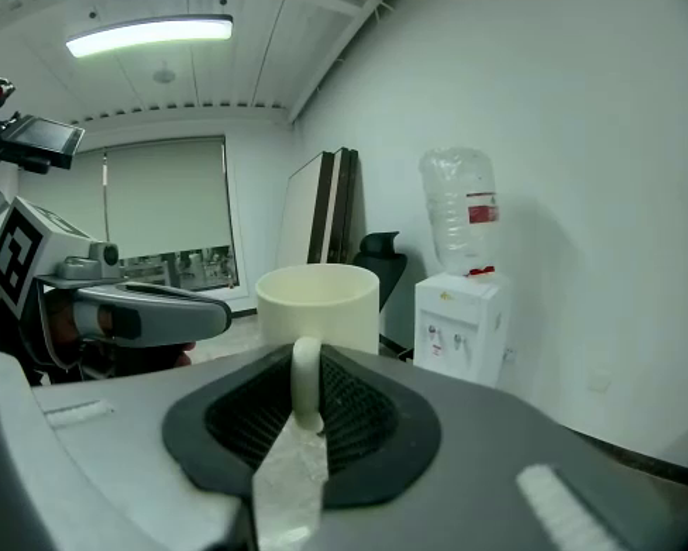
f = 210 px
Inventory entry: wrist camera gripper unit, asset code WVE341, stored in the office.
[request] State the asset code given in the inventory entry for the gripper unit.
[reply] The asset code for the gripper unit is WVE341.
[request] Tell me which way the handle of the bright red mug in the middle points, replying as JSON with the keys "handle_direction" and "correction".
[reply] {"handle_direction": "toward the camera", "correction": "The mug is cream or pale yellow, not bright red."}
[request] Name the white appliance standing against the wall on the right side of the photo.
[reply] A water dispenser.
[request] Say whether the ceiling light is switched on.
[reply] Yes, it is on.
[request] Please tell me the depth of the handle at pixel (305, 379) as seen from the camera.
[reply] 0.11 m
